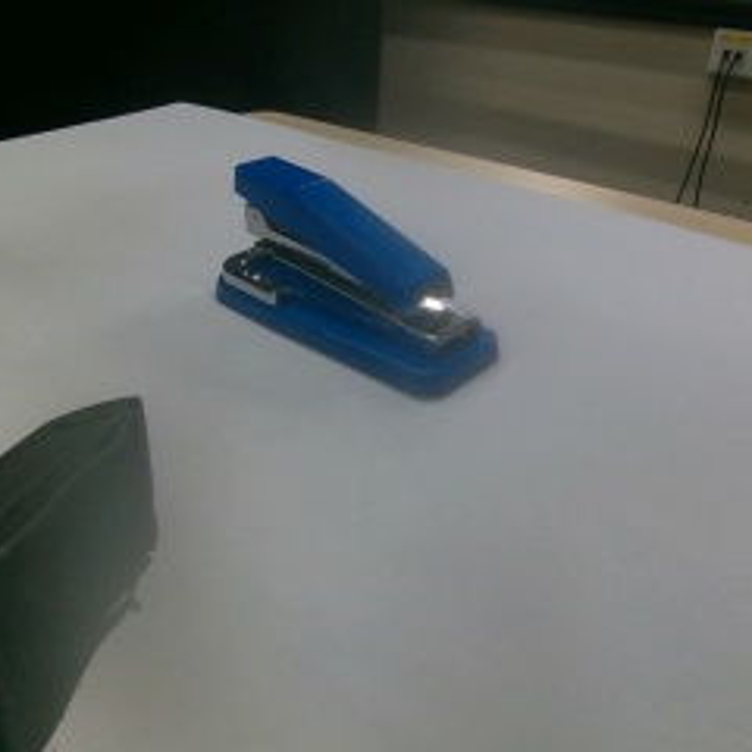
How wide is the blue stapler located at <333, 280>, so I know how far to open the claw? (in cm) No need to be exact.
Just about 6 cm.
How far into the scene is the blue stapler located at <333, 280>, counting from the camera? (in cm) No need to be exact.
The blue stapler located at <333, 280> sits about 28 cm away.
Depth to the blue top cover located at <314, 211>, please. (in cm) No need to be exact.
The blue top cover located at <314, 211> sits about 28 cm away.
